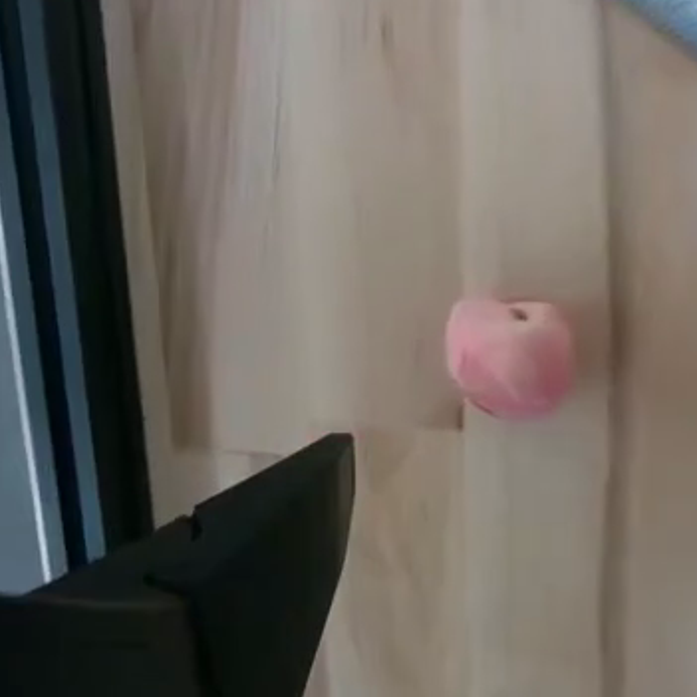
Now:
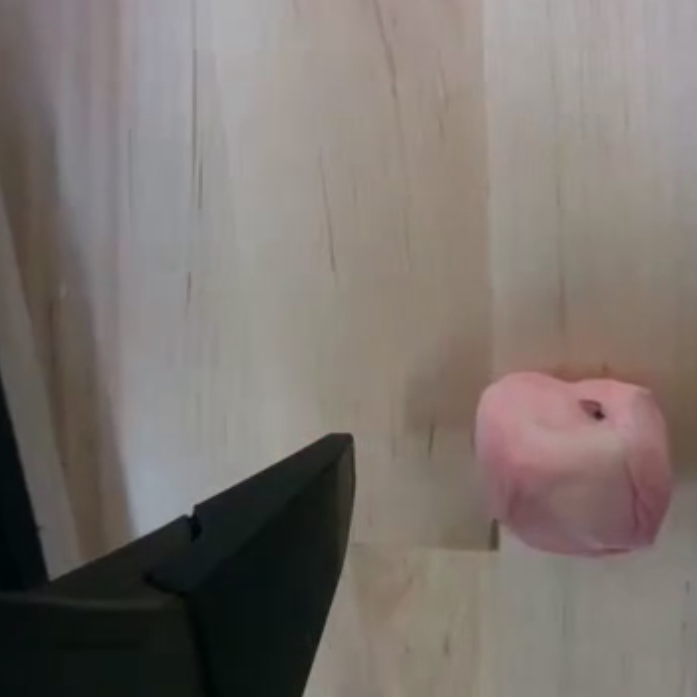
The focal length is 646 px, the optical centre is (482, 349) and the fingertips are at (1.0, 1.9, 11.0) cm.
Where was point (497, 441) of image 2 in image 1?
[458, 334]
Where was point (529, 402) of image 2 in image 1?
[479, 312]
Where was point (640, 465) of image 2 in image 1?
[549, 348]
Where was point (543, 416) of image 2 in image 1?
[487, 317]
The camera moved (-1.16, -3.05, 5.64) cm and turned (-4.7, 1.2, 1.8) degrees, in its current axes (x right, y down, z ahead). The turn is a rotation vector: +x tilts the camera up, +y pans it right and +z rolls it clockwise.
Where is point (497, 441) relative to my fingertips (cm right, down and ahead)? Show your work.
Match in image 1: (458, 334)
Lens distortion: small
Without the rotation = (458, 334) rotated by (4.7, -1.2, -1.8) degrees = (443, 282)
Disparity in y = 282 - 441 = -159 px
Pixels from centre = 282 - 349 = -67 px
Depth = (focal length * move down - pixels from centre * move ahead) / disparity = (646 * (-3.05) - (-67) * 5.64) / (-159) = (-1970.3 - (-377.88)) / (-159) = -1592.42 / (-159) = 10.0 cm
Right of the camera = (x - centre x) * depth / focal length = (497 - 482) * 10.0 / 646 = 0.2 cm
Down from the camera = (y - centre y) * depth / focal length = (441 - 349) * 10.0 / 646 = 1.4 cm
From the fingertips = (right, down, depth) - fingertips = (0.2, 1.4, 10.0) - (1.0, 1.9, 11.0) = (-0.8, -0.5, -1.0) cm
Between the fingers? yes
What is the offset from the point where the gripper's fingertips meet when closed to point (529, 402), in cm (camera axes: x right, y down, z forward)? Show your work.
Match in image 1: (479, 312)
Lens distortion: small
Without the rotation = (479, 312) rotated by (4.7, -1.2, -1.8) degrees = (463, 259)
Disparity in y = 259 - 402 = -143 px
Pixels from centre = 259 - 349 = -90 px
Depth = (focal length * move down - pixels from centre * move ahead) / disparity = (646 * (-3.05) - (-90) * 5.64) / (-143) = (-1970.3 - (-507.6)) / (-143) = -1462.7 / (-143) = 10.2 cm
Right of the camera = (x - centre x) * depth / focal length = (529 - 482) * 10.2 / 646 = 0.7 cm
Down from the camera = (y - centre y) * depth / focal length = (402 - 349) * 10.2 / 646 = 0.8 cm
From the fingertips = (right, down, depth) - fingertips = (0.7, 0.8, 10.2) - (1.0, 1.9, 11.0) = (-0.3, -1.1, -0.8) cm
Between the fingers? maybe
